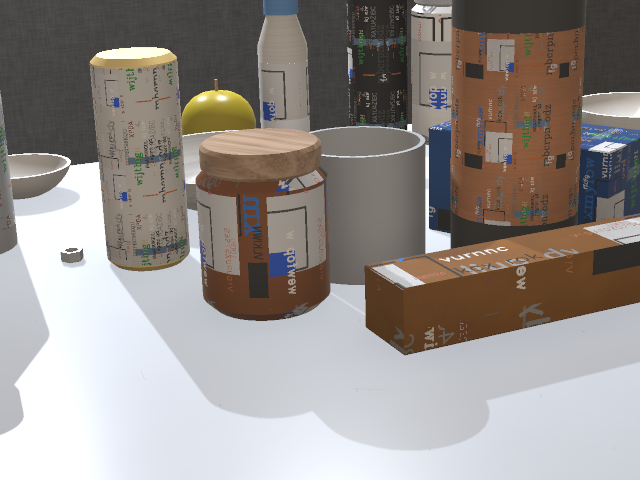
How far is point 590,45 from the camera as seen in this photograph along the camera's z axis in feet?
14.15

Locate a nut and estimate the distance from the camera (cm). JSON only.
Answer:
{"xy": [72, 254], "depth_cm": 75.4}

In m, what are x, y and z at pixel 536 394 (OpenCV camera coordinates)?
(0.103, 0.073, 0.553)

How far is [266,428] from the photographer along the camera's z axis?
0.53 metres

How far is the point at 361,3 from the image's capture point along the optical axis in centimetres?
100.9

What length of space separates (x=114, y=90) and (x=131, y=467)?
10.88 inches

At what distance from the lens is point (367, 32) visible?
1.01 meters

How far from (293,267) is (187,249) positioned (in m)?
0.13

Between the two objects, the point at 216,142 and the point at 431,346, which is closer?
the point at 431,346

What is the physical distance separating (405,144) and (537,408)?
24.8 centimetres

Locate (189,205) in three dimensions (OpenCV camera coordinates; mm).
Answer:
(-93, -24, 828)

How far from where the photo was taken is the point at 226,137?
0.66 meters

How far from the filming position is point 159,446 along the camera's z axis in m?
0.52

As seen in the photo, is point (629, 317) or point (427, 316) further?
point (629, 317)

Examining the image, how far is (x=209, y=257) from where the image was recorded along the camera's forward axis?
0.65 m

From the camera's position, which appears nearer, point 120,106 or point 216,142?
point 216,142

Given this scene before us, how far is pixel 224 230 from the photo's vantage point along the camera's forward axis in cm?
63.4

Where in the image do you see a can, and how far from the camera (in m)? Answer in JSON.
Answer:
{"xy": [140, 157], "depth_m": 0.709}

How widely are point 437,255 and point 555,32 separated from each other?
0.14 metres
